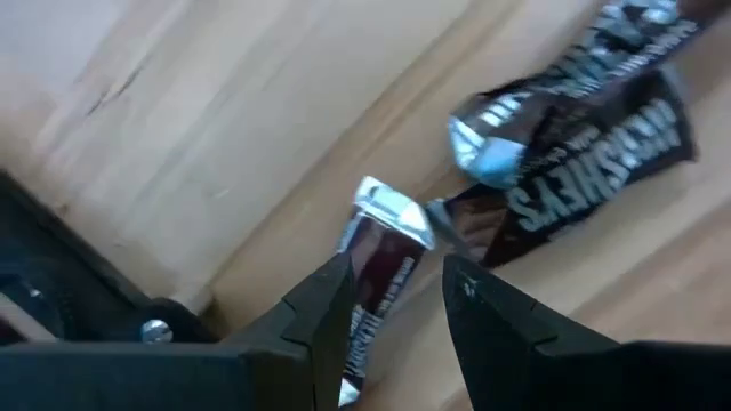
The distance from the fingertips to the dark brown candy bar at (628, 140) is 72 millimeters.
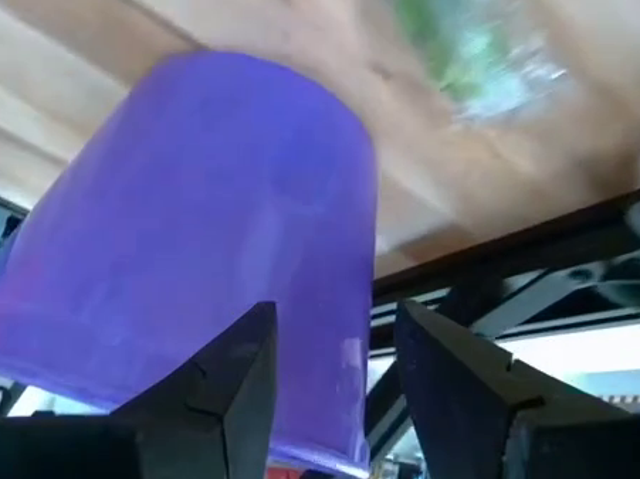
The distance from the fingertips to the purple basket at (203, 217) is 53 millimeters.
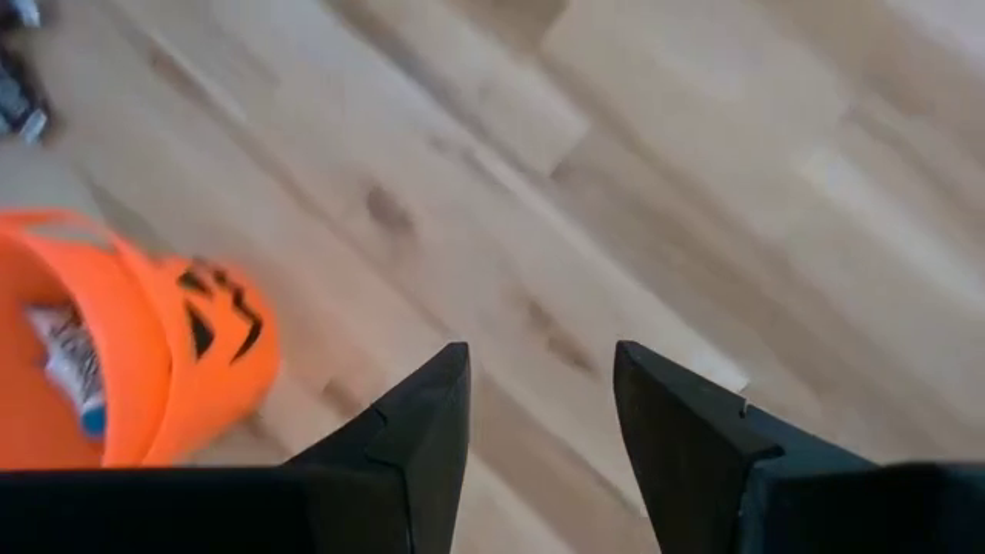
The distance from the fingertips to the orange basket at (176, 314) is 203 millimeters.
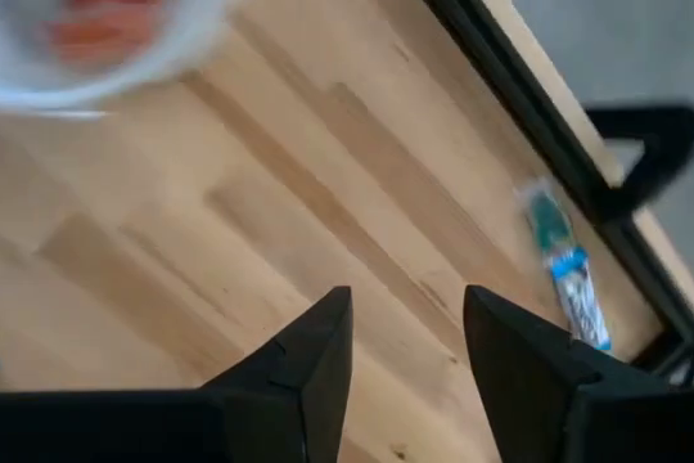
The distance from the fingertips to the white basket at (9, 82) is 150 millimeters.
